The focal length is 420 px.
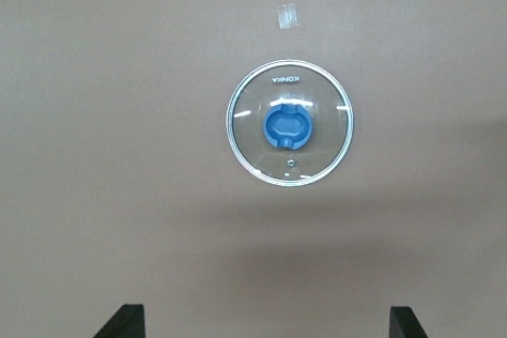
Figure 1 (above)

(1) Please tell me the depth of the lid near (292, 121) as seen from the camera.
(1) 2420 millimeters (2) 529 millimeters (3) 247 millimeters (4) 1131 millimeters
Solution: (2) 529 millimeters
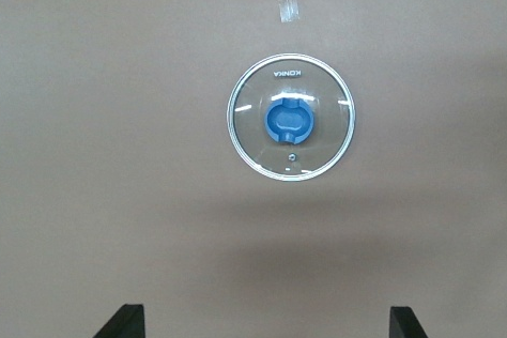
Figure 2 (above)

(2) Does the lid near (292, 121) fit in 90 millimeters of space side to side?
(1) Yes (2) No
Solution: (2) No
